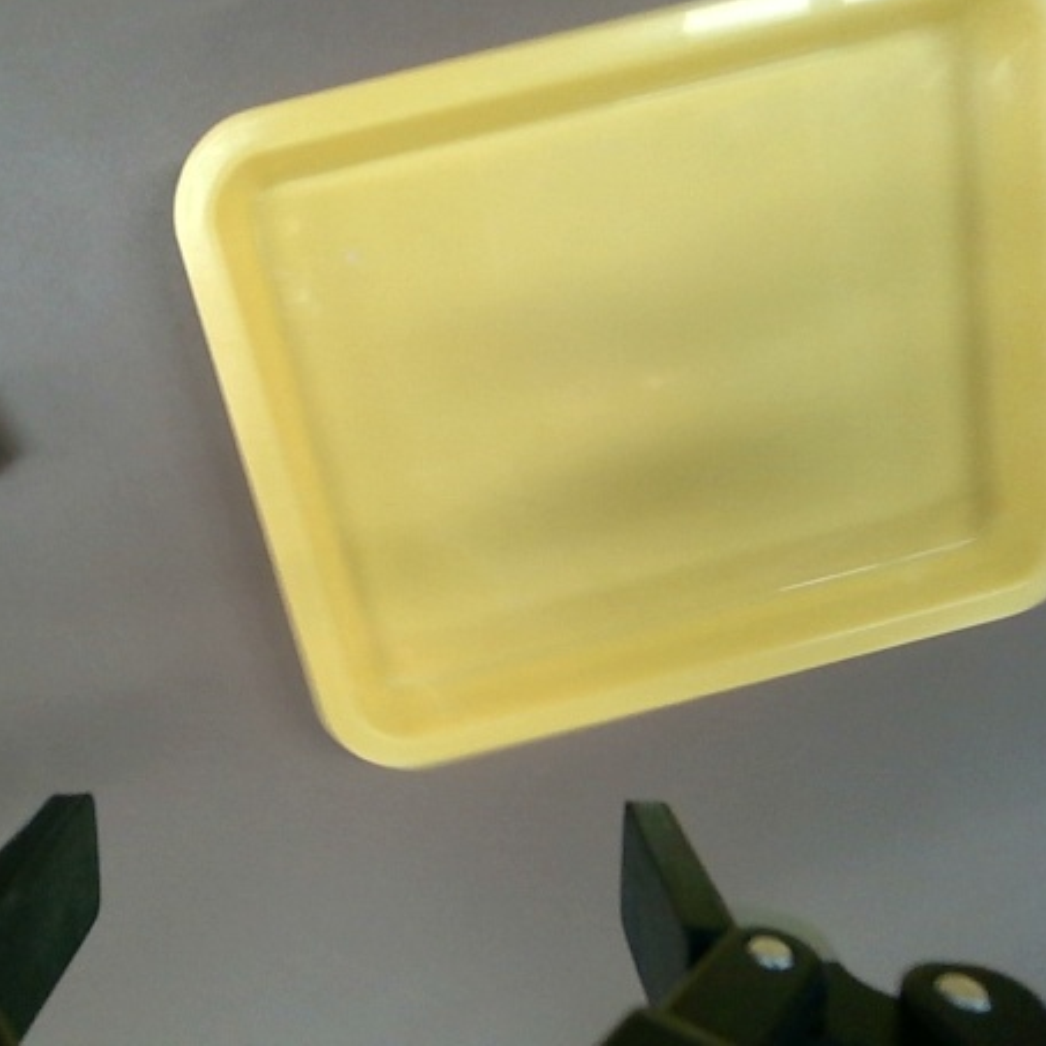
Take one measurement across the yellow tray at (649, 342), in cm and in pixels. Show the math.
Real span ≈ 26.6 cm
Edge pixels: (608, 24), (771, 676)
Apparent span = √((771 - 608)² + (676 - 24)²) = 672 px
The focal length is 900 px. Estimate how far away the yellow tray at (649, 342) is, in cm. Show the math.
Depth = focal length · real span / apparent span = 900 · 26.6 / 672 = 35.6 cm
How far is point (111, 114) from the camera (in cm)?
32.7
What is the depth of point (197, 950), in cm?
42.8
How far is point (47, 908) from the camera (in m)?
0.129
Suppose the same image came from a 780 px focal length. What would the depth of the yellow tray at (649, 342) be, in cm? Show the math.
Depth = focal length · real span / apparent span = 780 · 26.6 / 672 = 30.9 cm
